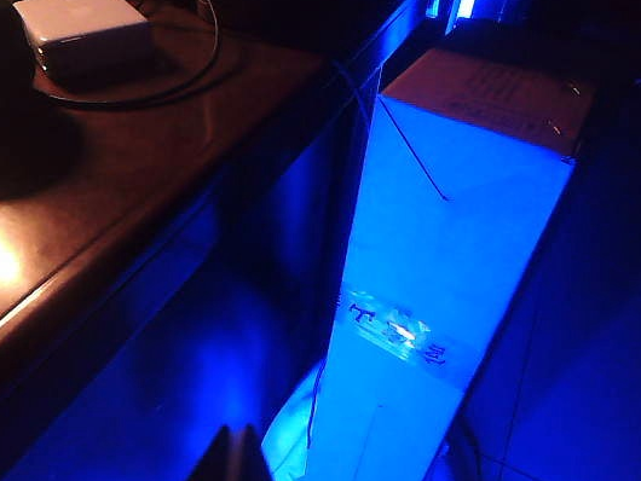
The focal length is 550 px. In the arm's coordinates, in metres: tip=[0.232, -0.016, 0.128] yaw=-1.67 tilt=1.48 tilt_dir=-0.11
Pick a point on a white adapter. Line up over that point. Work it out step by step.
White adapter: pixel (85, 30)
Where the gripper would land: below the image
Gap right in the image ~ -0.135 m
Gap up in the image ~ 0.326 m
Image right, in the arm's axes = (cos(yaw), sin(yaw)) = (cos(-1.67), sin(-1.67)) = (-0.099, -0.995)
Image up, in the arm's axes = (-sin(yaw), cos(yaw)) = (0.995, -0.099)
Move = gap right * image right + gap up * image up = -0.135 * (-0.099, -0.995) + 0.326 * (0.995, -0.099) = (0.338, 0.102) m
Goal = tip + move = (0.232, -0.016) + (0.338, 0.102) = (0.570, 0.086) m
Distance to move = sqrt(0.338**2 + 0.102**2) = 0.353 m
Lined up before the move (within 0.02 m)? 0.353 >= 0.02, so no
